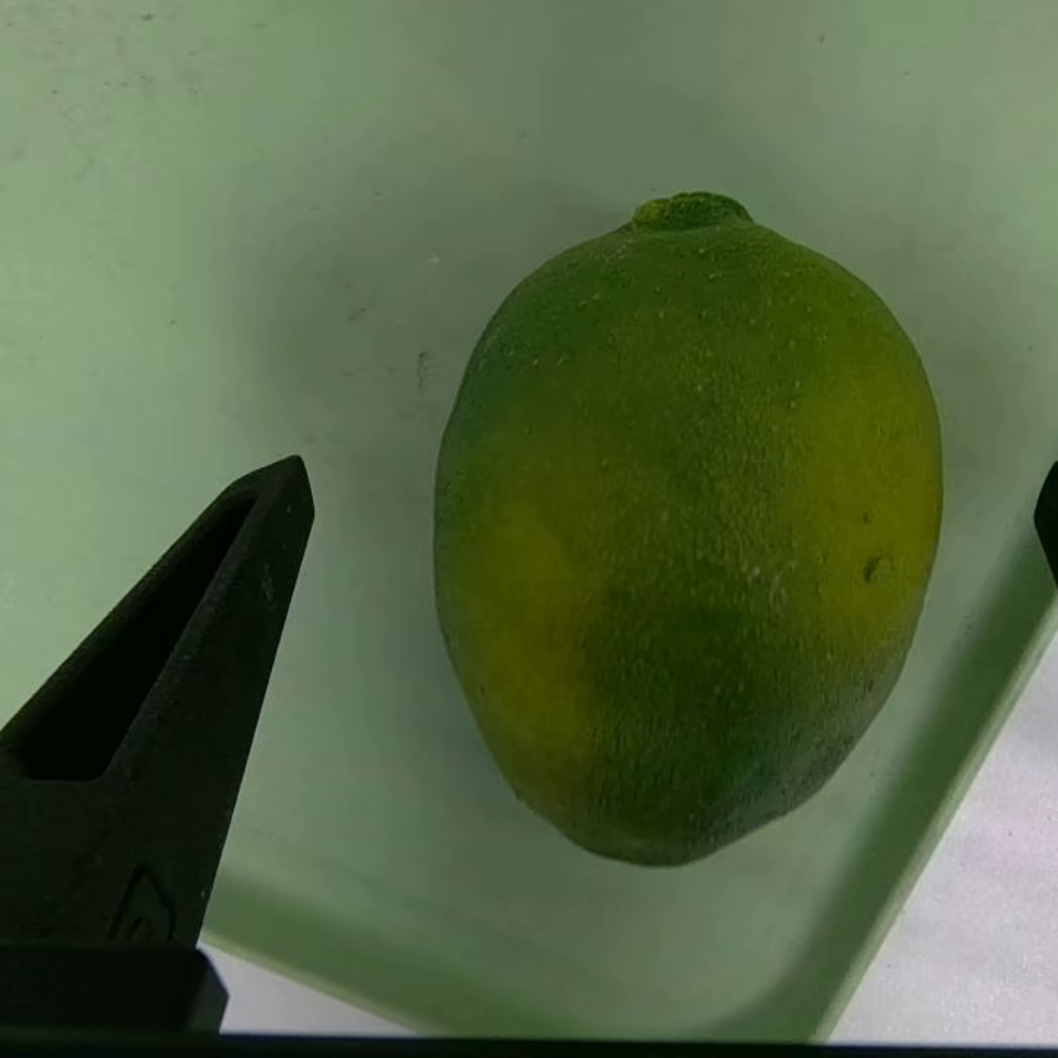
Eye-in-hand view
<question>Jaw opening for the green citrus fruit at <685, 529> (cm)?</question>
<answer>roughly 6.1 centimetres</answer>
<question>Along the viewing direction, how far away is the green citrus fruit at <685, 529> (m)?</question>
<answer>Close to 0.096 metres.</answer>
